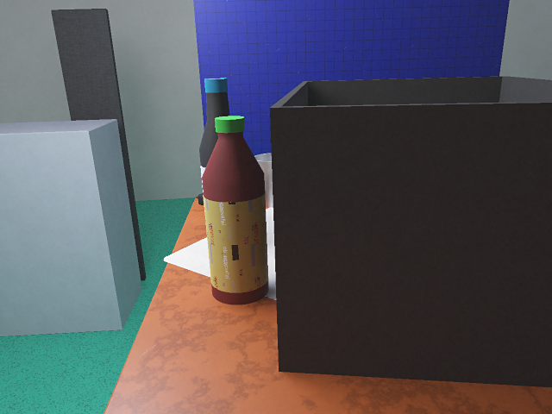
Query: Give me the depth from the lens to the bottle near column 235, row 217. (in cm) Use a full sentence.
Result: In this image, the depth of the bottle near column 235, row 217 is roughly 43.1 centimetres.
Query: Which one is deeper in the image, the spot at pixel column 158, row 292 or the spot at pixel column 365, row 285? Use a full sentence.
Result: Of the spot at pixel column 365, row 285 and the spot at pixel column 158, row 292, the one farther from the camera is the spot at pixel column 158, row 292.
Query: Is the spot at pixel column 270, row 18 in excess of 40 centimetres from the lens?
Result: yes
